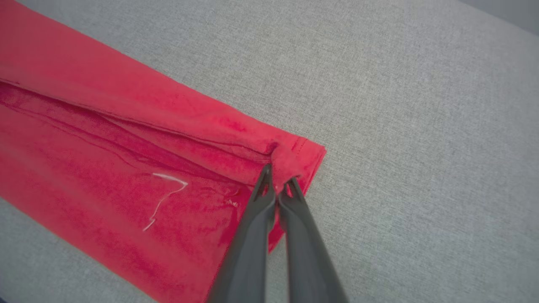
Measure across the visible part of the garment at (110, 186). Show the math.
Physical size: about 14.4 cm
Endpoints: (81, 249), (163, 75)
Size in the image = sqrt((163 - 81)^2 + (249 - 75)^2) = 192 px
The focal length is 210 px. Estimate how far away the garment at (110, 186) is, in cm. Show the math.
Distance from the camera = focal length * physical size / size in the image = 210 * 14.4 / 192 = 15.8 cm
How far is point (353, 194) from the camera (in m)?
0.157
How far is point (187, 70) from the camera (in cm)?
18.1
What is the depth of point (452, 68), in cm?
19.5
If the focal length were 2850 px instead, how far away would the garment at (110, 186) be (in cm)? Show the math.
Distance from the camera = focal length * physical size / size in the image = 2850 * 14.4 / 192 = 213.8 cm
